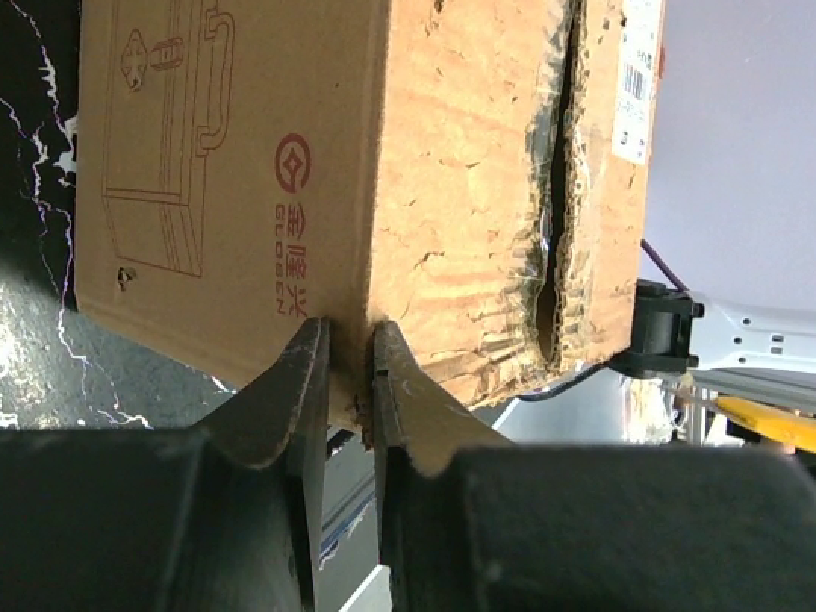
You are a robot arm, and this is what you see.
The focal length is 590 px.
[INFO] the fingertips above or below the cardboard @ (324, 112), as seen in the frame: below
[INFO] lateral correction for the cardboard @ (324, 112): 0.6 centimetres to the left
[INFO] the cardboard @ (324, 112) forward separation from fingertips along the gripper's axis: 3.8 centimetres
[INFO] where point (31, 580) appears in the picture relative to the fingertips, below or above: below
